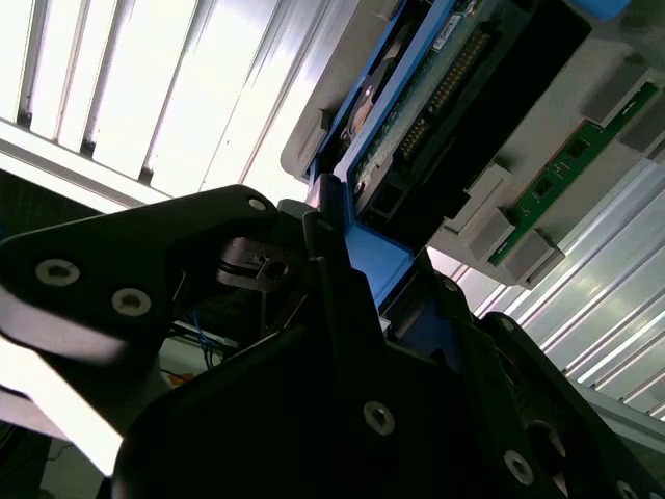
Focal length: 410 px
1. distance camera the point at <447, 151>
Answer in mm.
Roughly 113 millimeters.
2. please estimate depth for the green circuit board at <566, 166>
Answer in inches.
10.0 inches.
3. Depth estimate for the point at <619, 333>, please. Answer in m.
I'd say 0.357 meters.
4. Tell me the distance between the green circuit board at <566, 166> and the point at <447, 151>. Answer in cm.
Roughly 18.3 centimeters in a straight line.
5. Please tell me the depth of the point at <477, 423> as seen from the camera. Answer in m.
Approximately 0.071 meters.
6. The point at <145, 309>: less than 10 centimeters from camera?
yes
